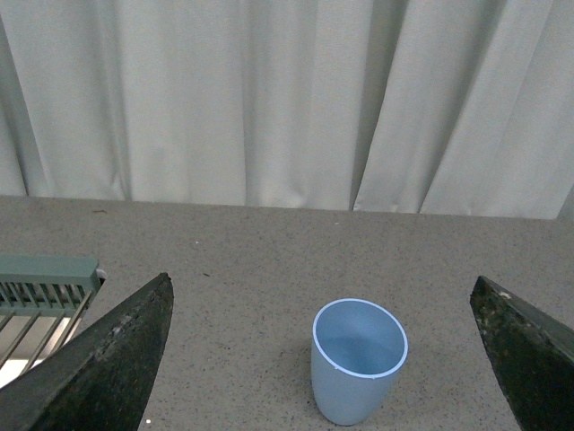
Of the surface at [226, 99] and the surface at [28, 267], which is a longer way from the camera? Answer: the surface at [226, 99]
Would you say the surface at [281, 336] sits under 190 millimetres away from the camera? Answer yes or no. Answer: no
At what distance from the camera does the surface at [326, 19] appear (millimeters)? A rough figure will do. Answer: 485 millimetres
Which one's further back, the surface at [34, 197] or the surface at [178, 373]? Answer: the surface at [34, 197]
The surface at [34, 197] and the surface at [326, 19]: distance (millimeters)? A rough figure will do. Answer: 580 millimetres
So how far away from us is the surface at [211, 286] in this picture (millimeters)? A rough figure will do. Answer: 479 millimetres
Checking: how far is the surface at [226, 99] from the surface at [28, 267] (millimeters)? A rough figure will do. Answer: 360 millimetres
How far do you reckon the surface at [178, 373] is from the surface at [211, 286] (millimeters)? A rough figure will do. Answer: 130 millimetres
